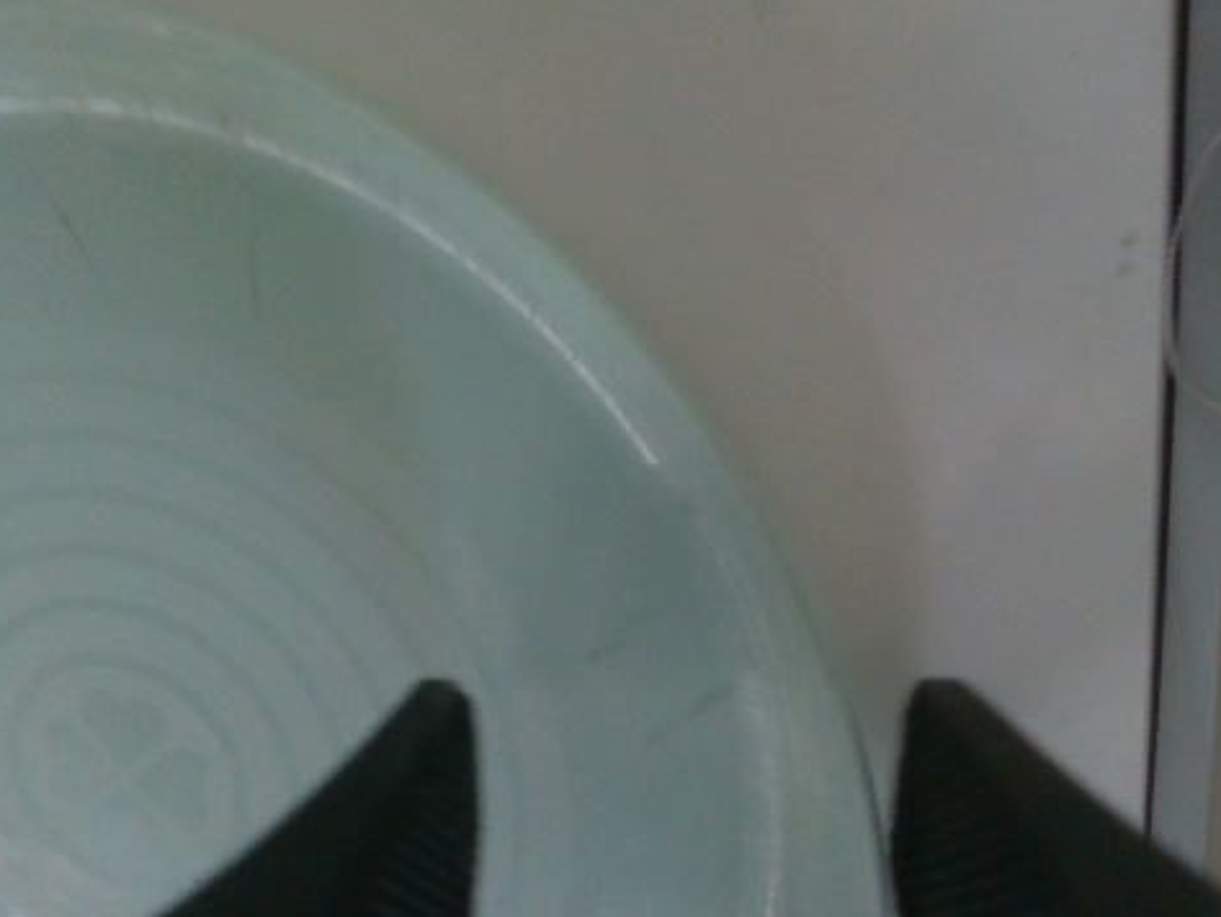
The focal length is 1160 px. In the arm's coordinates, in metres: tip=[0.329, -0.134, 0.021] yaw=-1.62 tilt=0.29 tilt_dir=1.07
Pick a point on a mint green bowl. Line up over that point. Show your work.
Mint green bowl: pixel (189, 557)
Going straight down, the gripper lands at: (744, 643)
Offset right in the image ≈ -0.074 m
Offset up in the image ≈ 0.007 m
Image right, in the arm's axes = (cos(yaw), sin(yaw)) = (cos(-1.62), sin(-1.62)) = (-0.049, -0.999)
Image up, in the arm's axes = (-sin(yaw), cos(yaw)) = (0.999, -0.049)
Move = offset right · image right + offset up · image up = -0.074 · (-0.049, -0.999) + 0.007 · (0.999, -0.049) = (0.011, 0.074) m
Goal = tip + move = (0.329, -0.134) + (0.011, 0.074) = (0.340, -0.060) m
Length of the move = √(0.011² + 0.074²) = 0.075 m
Already lined up (within 0.02 m)? 0.075 ≥ 0.02, so no
